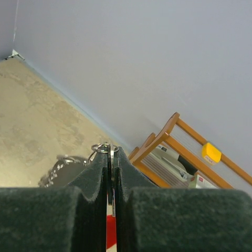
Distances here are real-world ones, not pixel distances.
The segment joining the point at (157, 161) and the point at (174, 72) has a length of 26.6 centimetres.
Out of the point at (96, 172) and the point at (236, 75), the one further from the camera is the point at (236, 75).
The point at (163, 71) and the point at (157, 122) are 17.8 centimetres apart.
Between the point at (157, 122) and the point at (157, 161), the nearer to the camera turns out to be the point at (157, 161).
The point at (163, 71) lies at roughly 61.7 centimetres from the camera.
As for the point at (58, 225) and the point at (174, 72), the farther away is the point at (174, 72).
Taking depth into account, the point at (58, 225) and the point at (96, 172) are 6.4 centimetres apart.
